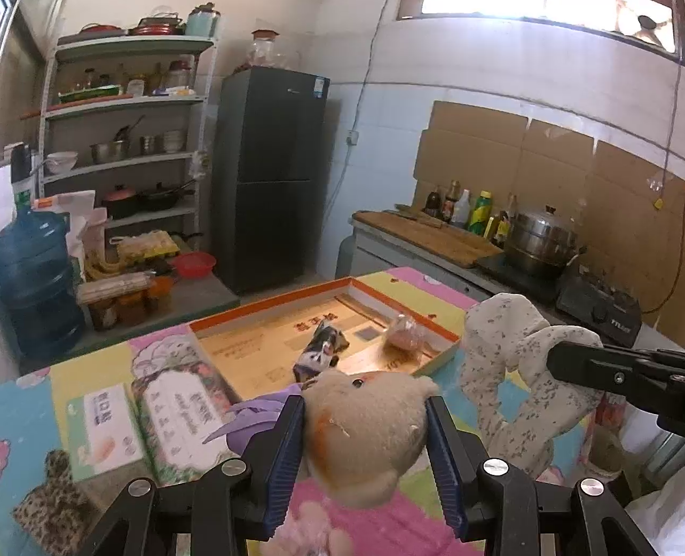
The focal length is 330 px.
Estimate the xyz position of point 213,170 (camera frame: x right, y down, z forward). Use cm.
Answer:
(-89.1, -75.9, 208.2)

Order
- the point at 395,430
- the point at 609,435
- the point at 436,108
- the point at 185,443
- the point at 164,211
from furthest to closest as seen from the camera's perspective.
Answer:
the point at 164,211
the point at 436,108
the point at 609,435
the point at 185,443
the point at 395,430

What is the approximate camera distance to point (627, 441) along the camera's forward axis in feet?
3.355

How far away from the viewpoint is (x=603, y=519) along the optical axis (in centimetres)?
4.1

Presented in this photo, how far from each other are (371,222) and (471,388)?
121.2 cm

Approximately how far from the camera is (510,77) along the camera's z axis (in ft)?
4.165

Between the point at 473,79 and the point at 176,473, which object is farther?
the point at 473,79

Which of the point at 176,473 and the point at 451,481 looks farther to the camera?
the point at 176,473

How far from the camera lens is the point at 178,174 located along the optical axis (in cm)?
199.4

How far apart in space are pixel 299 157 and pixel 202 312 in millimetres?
1388

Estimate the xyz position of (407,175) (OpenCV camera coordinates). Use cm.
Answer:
(37.1, -60.8, 185.2)

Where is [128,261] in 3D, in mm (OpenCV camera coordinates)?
(-909, -99, 1192)

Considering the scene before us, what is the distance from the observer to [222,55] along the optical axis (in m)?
1.807

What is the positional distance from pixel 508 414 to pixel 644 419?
4.823ft

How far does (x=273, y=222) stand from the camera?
84.39 inches

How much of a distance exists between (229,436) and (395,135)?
200.2cm

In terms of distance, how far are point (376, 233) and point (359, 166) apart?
964mm

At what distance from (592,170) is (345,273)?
1.361m

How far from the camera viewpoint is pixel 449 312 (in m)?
0.579

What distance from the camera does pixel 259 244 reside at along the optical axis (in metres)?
2.126

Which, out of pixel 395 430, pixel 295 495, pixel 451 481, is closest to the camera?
pixel 451 481

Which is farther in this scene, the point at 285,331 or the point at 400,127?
the point at 400,127

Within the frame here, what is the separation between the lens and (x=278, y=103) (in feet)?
5.781
